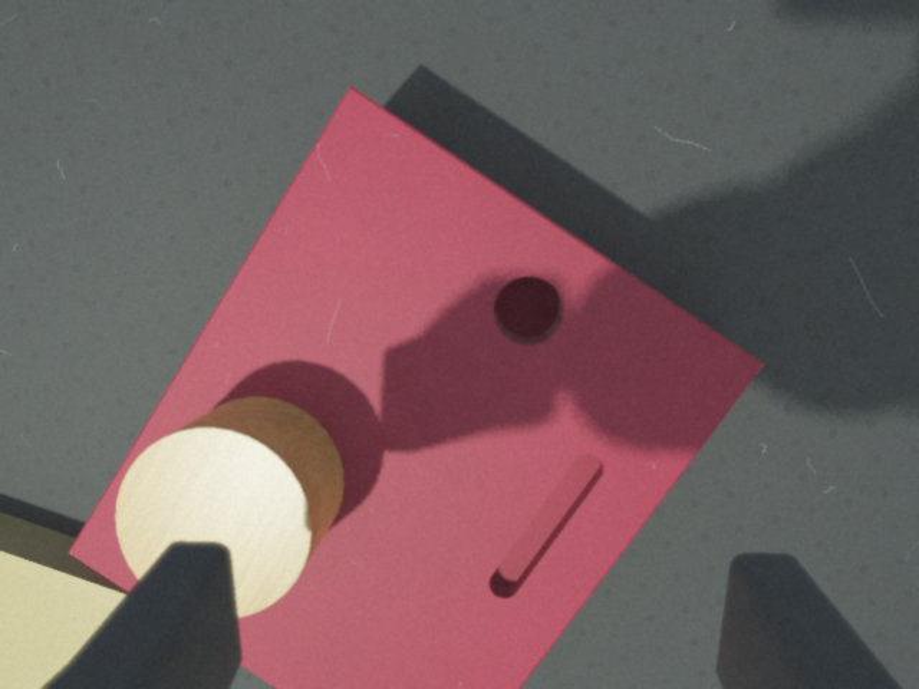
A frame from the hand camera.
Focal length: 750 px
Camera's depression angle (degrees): 81
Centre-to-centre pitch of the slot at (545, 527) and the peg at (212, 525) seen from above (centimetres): 6
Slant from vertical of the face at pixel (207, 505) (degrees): 90
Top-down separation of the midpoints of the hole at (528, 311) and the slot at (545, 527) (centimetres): 4
